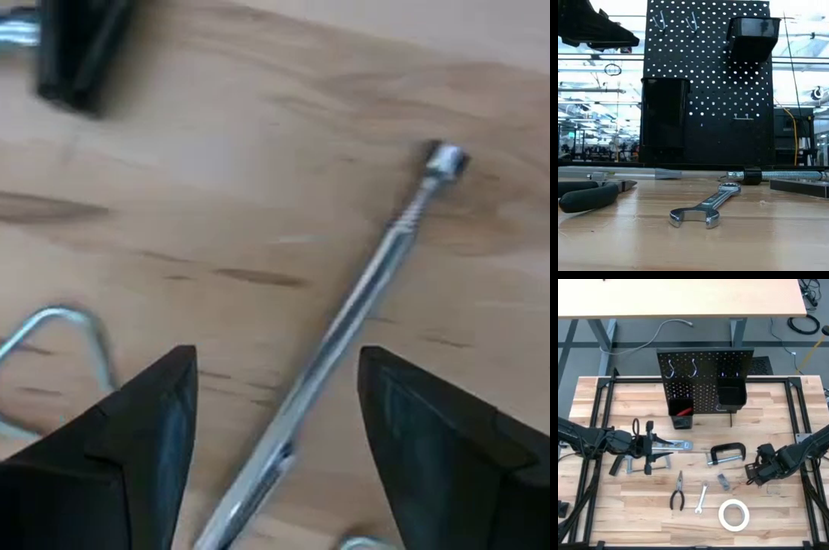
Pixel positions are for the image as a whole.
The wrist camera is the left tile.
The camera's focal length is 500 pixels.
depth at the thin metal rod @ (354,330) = 5.3 in
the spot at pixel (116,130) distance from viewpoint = 5.0 in
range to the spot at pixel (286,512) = 5.8 in
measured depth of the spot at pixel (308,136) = 5.0 in
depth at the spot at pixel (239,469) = 5.7 in
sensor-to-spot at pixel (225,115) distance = 5.0 in
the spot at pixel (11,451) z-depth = 5.8 in
